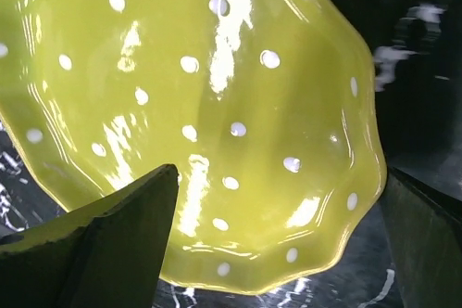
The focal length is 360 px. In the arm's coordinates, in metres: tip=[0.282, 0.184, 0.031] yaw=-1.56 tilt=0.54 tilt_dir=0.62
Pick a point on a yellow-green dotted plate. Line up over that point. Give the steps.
Yellow-green dotted plate: at (157, 31)
Where the gripper would land: (285, 157)
Error right in the picture ≈ -0.055 m
Error up in the picture ≈ 0.053 m
Picture right, in the arm's axes = (cos(yaw), sin(yaw)) = (cos(-1.56), sin(-1.56)) = (0.011, -1.000)
Picture up, in the arm's axes = (-sin(yaw), cos(yaw)) = (1.000, 0.011)
Move = error right * picture right + error up * picture up = -0.055 * (0.011, -1.000) + 0.053 * (1.000, 0.011) = (0.052, 0.056) m
New position = tip + move = (0.282, 0.184) + (0.052, 0.056) = (0.334, 0.240) m
Length of the move = sqrt(0.052^2 + 0.056^2) = 0.076 m
Already lined up (within 0.02 m)? 0.076 >= 0.02, so no
